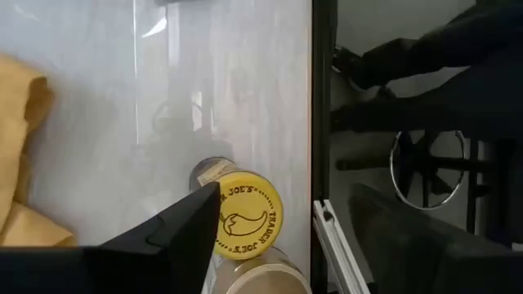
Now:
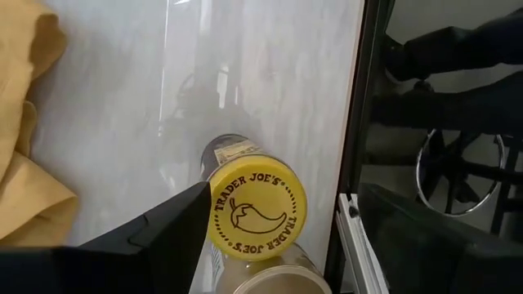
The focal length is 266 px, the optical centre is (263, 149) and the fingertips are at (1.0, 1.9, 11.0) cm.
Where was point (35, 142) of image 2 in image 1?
[30, 191]
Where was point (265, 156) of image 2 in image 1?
[244, 172]
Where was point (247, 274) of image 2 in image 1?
[238, 274]
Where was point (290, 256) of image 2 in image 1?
[273, 256]
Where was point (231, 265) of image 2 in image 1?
[224, 268]
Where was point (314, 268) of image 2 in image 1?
[293, 265]
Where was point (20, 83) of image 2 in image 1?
[17, 139]
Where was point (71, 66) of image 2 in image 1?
[60, 118]
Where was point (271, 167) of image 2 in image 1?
[251, 180]
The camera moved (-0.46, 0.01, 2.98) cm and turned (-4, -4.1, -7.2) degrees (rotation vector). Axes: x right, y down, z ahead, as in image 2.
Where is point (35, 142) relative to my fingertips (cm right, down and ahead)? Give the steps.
In image 1: (30, 191)
Lens distortion: small
Corrected for the turn = (30, 191) rotated by (4, 4.1, 7.2) degrees = (61, 144)
Shift in x = 61 - 35 = 26 px
Pixels from centre = 61 - 263 = -202 px
Depth = (focal length * move right - pixels from centre * move ahead) / shift = (266 * (-0.46) - (-202) * 2.98) / 26 = (-122.36 - (-601.96)) / 26 = 479.6 / 26 = 18.4 cm
Right of the camera ~ -16.0 cm
Down from the camera ~ -0.5 cm
From the fingertips = (right, down, depth) - fingertips = (-16.0, -0.5, 18.4) - (1.0, 1.9, 11.0) = (-17.0, -2.4, 7.4) cm
Between the fingers? no
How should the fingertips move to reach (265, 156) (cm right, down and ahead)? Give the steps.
In image 1: (244, 172)
Lens distortion: small
Corrected for the turn = (244, 172) rotated by (4, 4.1, 7.2) degrees = (262, 152)
Shift in y = 152 - 156 = -4 px, too small to triangulate
Depth ~ 11.7 cm
Right of the camera = (x - centre x) * depth / focal length = (265 - 263) * 11.7 / 266 = 0.1 cm
Down from the camera = (y - centre y) * depth / focal length = (156 - 149) * 11.7 / 266 = 0.3 cm
From the fingertips = (right, down, depth) - fingertips = (0.1, 0.3, 11.7) - (1.0, 1.9, 11.0) = (-0.9, -1.6, 0.7) cm
Between the fingers? maybe
